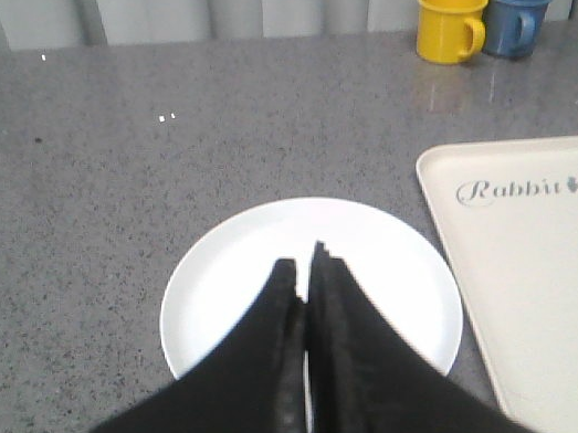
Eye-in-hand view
<question>Compute the depth of the spot at pixel (517, 181) in camera coordinates. No need to be exact. Reply in plain English.</question>
<answer>I'd estimate 440 mm.</answer>
<question>Estimate depth: the spot at pixel (260, 333). No need to be exact. Reply in plain English.</question>
<answer>About 88 mm.</answer>
<question>Is the spot at pixel (350, 387) nearer the camera than the spot at pixel (427, 234) is?</question>
<answer>yep</answer>
<question>Check: the spot at pixel (529, 296) nearer than 800 mm to camera?</question>
<answer>yep</answer>
<question>Report the depth value at the spot at pixel (80, 409). No need to be exact. Reply in plain English.</question>
<answer>About 326 mm.</answer>
<question>What is the true 3D distance from the spot at pixel (350, 387) to the spot at pixel (80, 409)? No need to be exact. Reply in plain English.</question>
<answer>Somewhere around 296 mm.</answer>
<question>Judge whether the spot at pixel (277, 55) lies more than 300 mm away from the camera.</question>
<answer>yep</answer>
<question>How far is the spot at pixel (427, 234) from the spot at pixel (529, 296)? No need to be exact. Reply in plain English.</question>
<answer>84 mm or so.</answer>
